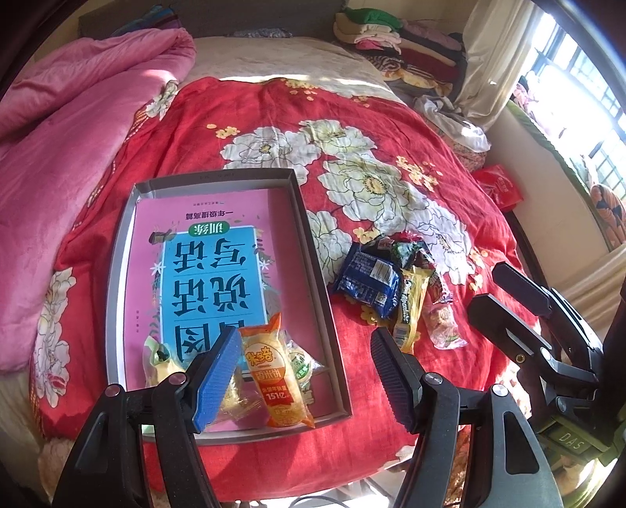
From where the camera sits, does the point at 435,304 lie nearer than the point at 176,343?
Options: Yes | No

No

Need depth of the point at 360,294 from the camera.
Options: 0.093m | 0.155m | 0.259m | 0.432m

0.259m

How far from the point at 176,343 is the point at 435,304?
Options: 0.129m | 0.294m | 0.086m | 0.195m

0.294m

